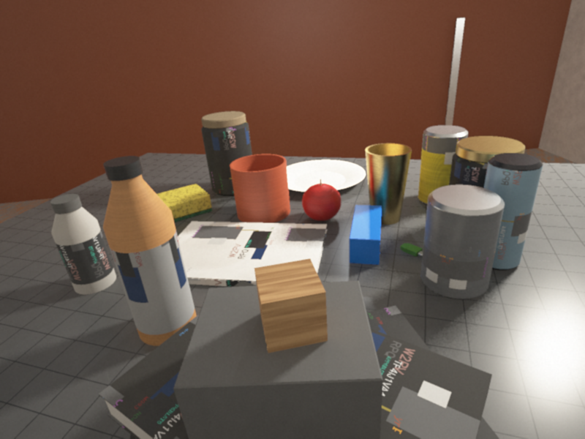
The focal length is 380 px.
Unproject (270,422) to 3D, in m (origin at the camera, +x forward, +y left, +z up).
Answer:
(0.210, 0.012, -0.113)

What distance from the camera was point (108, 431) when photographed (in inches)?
12.05

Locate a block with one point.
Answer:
[365,235]

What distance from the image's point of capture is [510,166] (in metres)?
0.404

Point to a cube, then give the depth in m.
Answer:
[292, 304], 0.203 m

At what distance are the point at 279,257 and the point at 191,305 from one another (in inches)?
5.54

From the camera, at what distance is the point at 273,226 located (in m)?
0.586

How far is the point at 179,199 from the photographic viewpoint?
2.136ft

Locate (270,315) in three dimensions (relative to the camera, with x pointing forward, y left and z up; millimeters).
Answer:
(204, 12, -52)

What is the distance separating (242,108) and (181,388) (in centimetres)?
279.5

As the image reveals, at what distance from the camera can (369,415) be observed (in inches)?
8.12

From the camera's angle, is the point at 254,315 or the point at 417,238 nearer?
the point at 254,315

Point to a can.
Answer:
(437, 157)

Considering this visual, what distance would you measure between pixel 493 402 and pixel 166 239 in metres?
0.311

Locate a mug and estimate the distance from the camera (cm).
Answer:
[261,188], 58.7 cm

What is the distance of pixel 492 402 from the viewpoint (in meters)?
0.305

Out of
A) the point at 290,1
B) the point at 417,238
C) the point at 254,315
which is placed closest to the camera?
the point at 254,315

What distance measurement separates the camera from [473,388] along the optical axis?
0.242 m

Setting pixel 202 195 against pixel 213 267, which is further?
pixel 202 195

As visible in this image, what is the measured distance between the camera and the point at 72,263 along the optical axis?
1.497ft

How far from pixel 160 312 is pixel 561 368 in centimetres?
36.8
